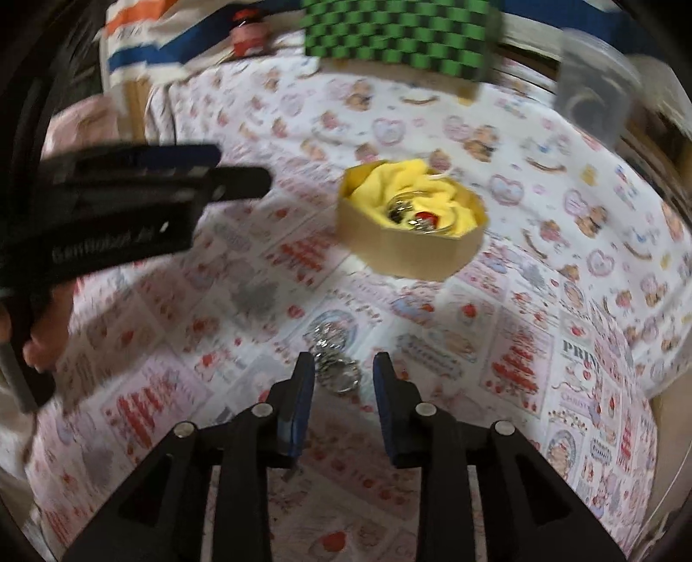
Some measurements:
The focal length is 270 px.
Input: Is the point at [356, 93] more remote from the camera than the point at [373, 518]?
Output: yes
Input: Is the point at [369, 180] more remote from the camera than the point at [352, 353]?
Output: yes
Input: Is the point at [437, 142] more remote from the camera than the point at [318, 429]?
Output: yes
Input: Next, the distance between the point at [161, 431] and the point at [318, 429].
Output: Around 90 millimetres, point to point.
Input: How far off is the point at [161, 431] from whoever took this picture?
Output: Looks like 106 millimetres.
